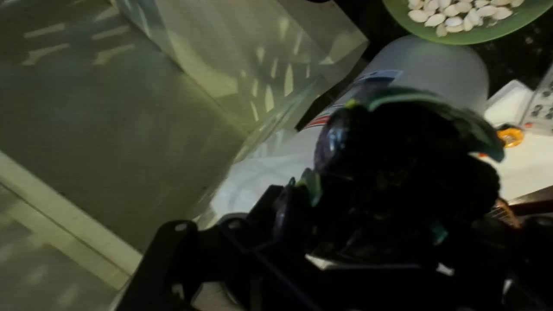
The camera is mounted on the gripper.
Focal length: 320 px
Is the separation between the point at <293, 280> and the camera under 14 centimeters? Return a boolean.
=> True
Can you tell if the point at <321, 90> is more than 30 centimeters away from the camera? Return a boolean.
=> True
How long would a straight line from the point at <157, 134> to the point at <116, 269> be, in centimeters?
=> 21.6 centimeters.
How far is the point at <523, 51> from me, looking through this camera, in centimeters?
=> 36.3 centimeters.
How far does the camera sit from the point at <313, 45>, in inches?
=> 16.2 inches.
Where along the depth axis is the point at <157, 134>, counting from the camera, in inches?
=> 21.0 inches.
